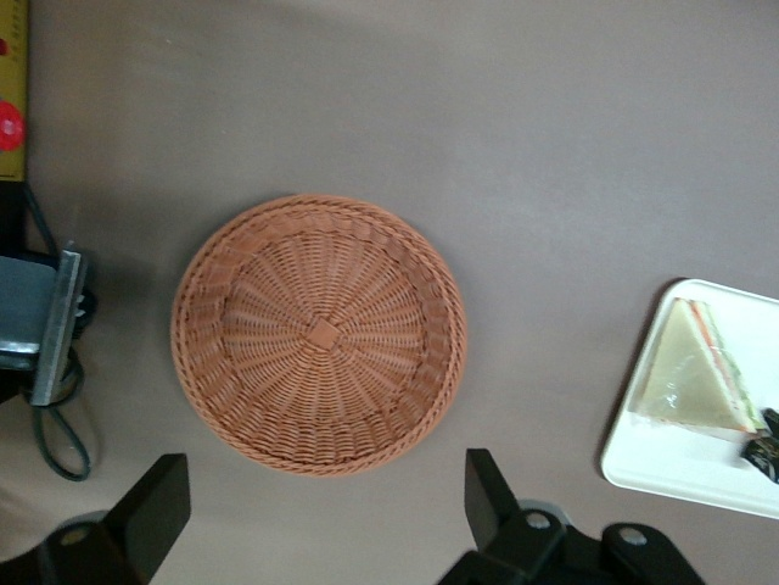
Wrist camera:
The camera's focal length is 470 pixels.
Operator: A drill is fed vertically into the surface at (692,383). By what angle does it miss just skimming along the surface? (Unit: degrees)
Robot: 20
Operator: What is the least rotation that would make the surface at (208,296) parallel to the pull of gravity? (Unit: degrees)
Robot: 31
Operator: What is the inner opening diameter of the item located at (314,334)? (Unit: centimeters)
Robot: 27.5
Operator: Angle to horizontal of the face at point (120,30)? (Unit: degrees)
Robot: 0
